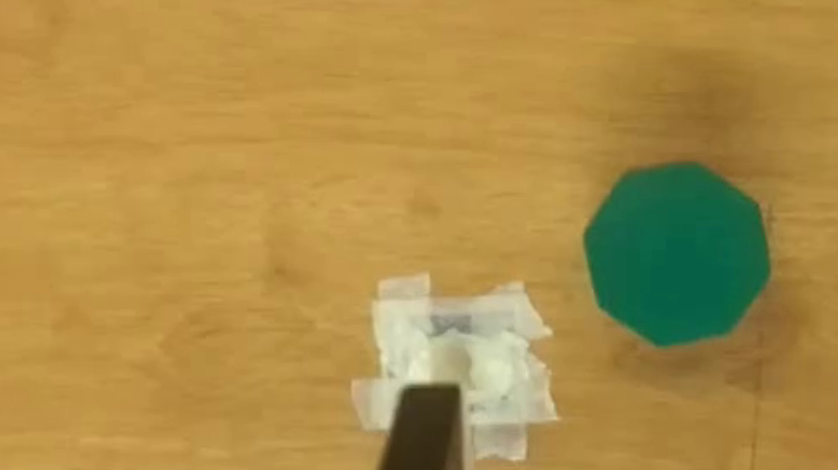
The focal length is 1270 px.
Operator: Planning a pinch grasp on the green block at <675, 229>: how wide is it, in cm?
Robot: ~3.7 centimetres.
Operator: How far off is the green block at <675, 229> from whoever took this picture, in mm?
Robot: ~259 millimetres.
